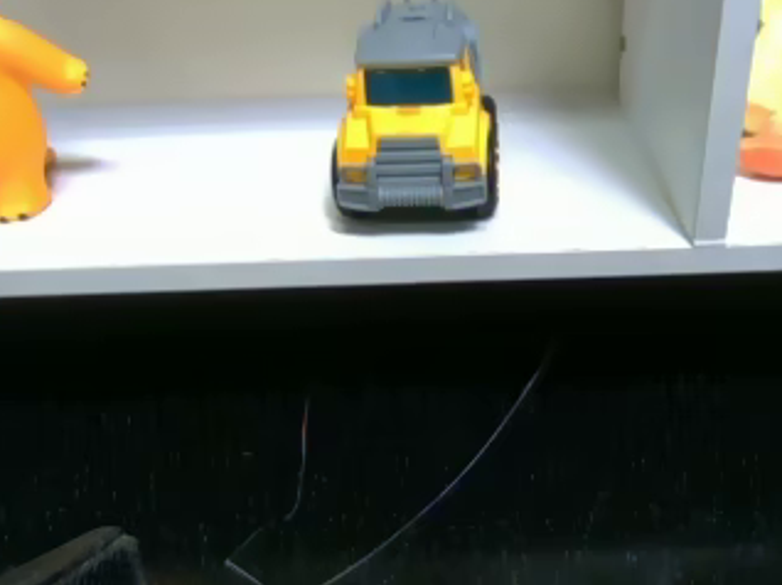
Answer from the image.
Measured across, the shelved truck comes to 2.1 inches.
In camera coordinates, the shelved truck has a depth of 11.4 inches.
